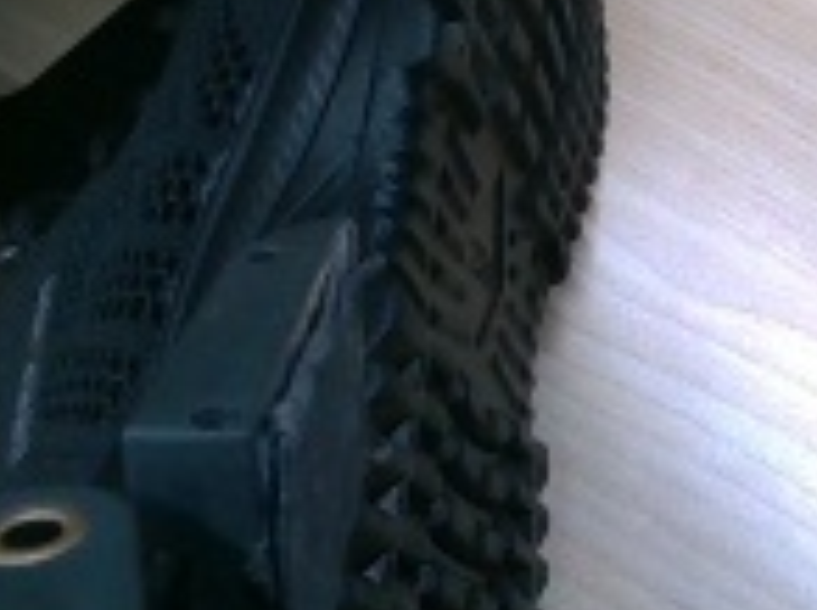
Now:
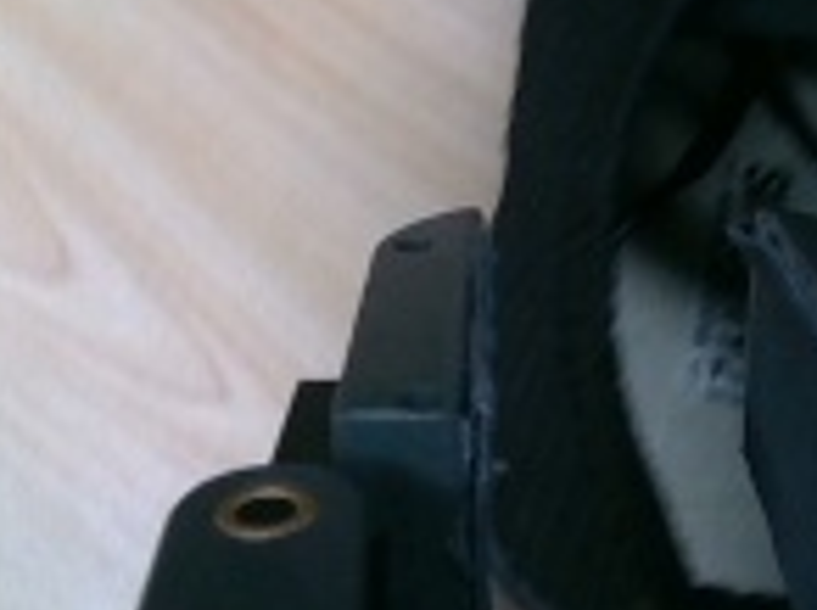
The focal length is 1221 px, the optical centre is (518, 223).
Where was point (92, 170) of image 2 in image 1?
hidden
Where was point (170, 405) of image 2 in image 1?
out of view
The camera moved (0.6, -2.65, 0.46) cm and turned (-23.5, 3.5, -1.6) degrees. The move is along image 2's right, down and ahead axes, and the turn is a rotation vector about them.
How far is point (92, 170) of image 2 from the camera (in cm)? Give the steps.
Same point in image 1: hidden, so can't triangulate
Depth by eye ≈ 23.6 cm
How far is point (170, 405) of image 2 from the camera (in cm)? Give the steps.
Same point in image 1: out of view, so can't triangulate
Depth by eye ≈ 22.9 cm
